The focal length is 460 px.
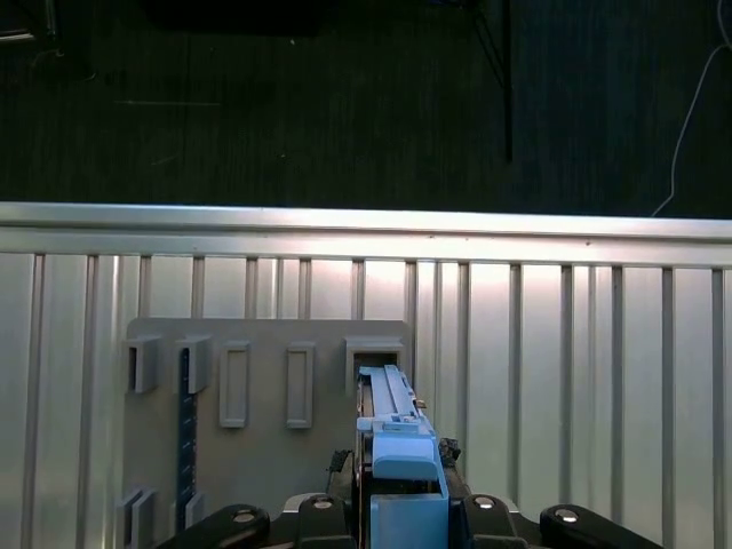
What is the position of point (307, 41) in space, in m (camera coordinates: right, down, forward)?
(-0.147, -0.615, 1.158)

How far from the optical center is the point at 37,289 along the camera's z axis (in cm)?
33.3

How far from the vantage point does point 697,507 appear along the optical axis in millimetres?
341

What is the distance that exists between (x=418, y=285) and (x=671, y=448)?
0.758 ft

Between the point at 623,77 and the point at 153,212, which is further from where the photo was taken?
the point at 623,77

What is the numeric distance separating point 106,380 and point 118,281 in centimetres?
7.3

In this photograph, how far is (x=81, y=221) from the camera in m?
0.33

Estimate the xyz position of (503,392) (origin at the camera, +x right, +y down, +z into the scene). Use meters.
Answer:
(0.105, 0.084, 0.340)

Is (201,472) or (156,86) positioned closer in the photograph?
(201,472)

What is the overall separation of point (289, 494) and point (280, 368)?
91mm

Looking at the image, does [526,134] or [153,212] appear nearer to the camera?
[153,212]

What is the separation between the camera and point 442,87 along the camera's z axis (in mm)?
1165

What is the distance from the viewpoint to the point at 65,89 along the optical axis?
113.6cm

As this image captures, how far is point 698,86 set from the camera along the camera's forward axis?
1.20m

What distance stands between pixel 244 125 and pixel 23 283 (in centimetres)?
90.9

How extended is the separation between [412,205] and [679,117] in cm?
75.9

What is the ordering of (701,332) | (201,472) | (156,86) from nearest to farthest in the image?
(201,472) → (701,332) → (156,86)

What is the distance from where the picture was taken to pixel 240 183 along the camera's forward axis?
1.14m

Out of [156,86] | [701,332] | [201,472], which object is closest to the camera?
[201,472]

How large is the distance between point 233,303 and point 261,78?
0.99 metres

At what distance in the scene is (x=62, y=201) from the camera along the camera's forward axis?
113.4 cm

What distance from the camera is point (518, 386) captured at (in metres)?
0.34

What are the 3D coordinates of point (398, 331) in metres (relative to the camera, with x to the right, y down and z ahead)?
(0.025, 0.037, 0.332)
